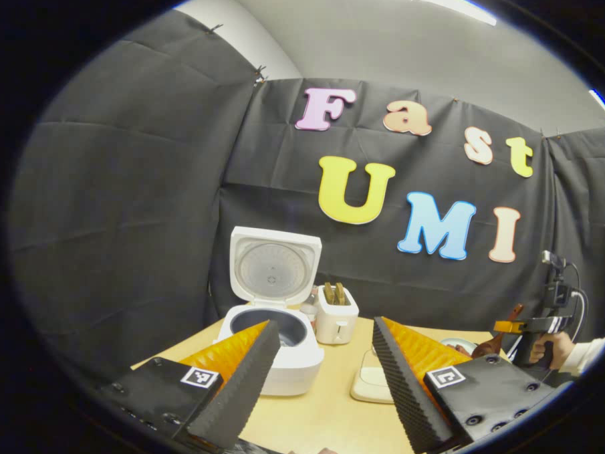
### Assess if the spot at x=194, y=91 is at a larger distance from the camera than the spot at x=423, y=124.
no

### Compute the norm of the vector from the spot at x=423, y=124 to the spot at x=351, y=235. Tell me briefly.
Around 79.0cm.

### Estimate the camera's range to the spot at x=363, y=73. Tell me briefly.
199.6cm from the camera.

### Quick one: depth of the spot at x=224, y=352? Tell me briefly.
9.5cm.

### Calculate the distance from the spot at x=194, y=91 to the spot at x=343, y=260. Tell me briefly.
About 123.2cm.

